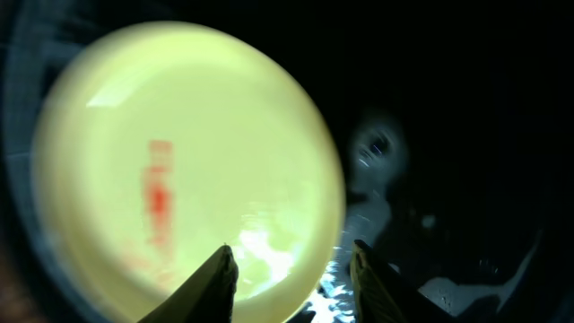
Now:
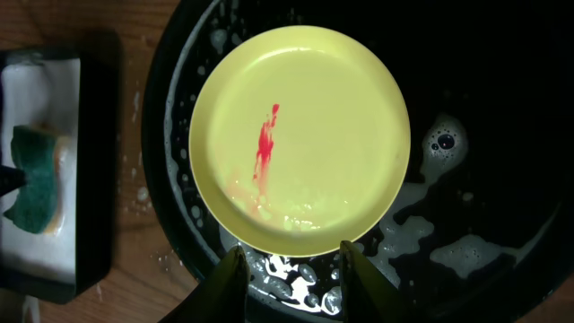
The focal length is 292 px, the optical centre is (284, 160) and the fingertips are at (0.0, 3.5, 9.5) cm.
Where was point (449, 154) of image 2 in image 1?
[386, 161]
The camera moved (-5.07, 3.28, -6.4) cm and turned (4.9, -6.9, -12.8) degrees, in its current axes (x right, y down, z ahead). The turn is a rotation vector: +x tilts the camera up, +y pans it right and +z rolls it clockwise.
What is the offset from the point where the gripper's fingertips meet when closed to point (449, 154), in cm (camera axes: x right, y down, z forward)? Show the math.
Match in image 1: (386, 161)
Lens distortion: small
Corrected for the turn = (386, 161) rotated by (-4.9, 6.9, 12.8) degrees = (422, 215)
Disparity in y = 215 - 154 = 61 px
Pixels from centre = 215 - 160 = 55 px
Depth = (focal length · move down - pixels from centre · move ahead) / disparity = (292 · 3.28 - 55 · (-6.4)) / 61 = (957.76 - (-352)) / 61 = 1309.76 / 61 = 21.5 cm
Right of the camera ≈ 12.3 cm
Down from the camera ≈ -0.4 cm
From the fingertips = (right, down, depth) - fingertips = (12.3, -0.4, 21.5) - (0.0, 3.5, 9.5) = (12.3, -3.9, 12.0) cm
Between the fingers? no
